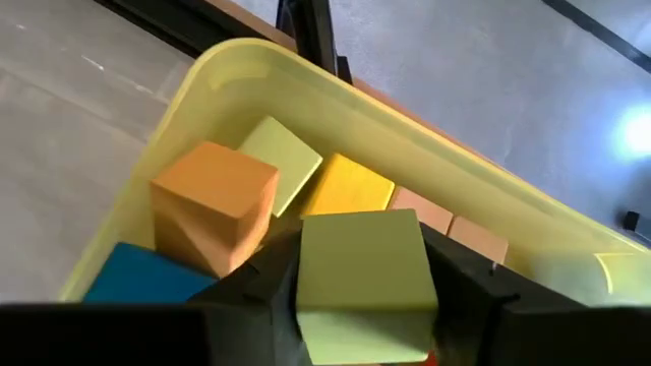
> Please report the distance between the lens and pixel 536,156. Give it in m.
1.247
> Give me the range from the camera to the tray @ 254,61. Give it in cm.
10.6
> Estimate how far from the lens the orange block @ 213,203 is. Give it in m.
0.094
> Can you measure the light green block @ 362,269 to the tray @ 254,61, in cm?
7.2
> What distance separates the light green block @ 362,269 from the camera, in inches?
3.2
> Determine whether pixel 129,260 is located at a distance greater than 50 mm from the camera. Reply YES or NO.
YES.
